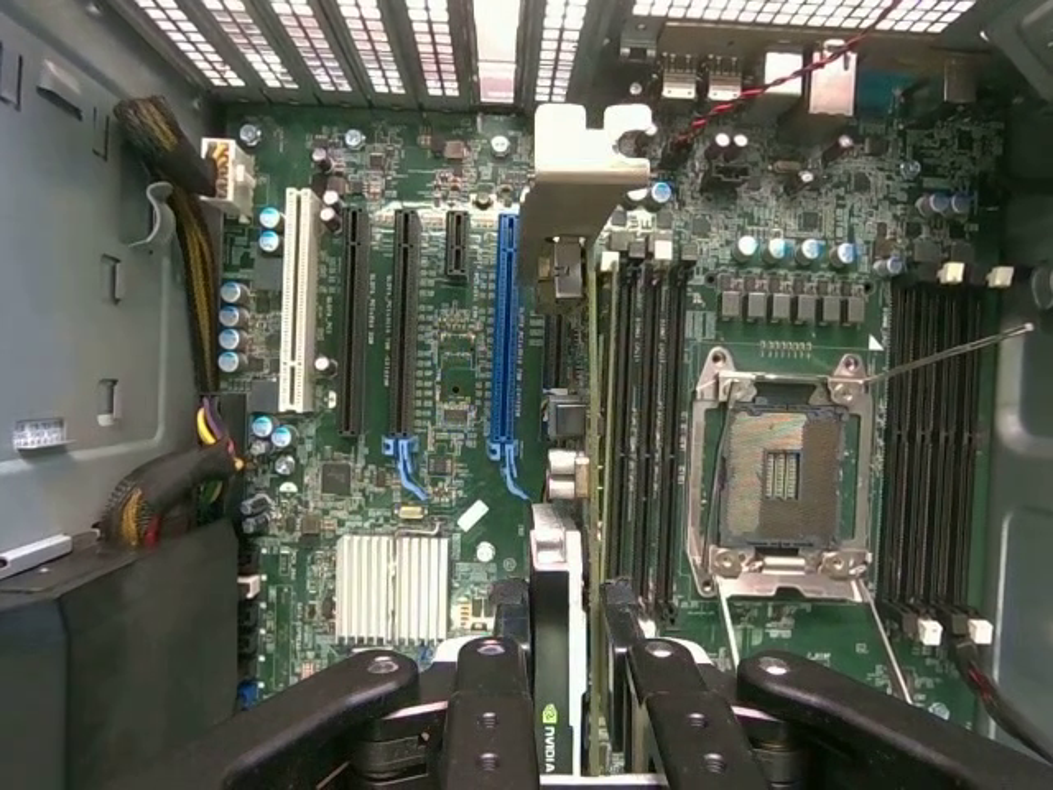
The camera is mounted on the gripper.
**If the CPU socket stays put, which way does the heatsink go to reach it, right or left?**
right

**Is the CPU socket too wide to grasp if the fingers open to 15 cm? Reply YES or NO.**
NO

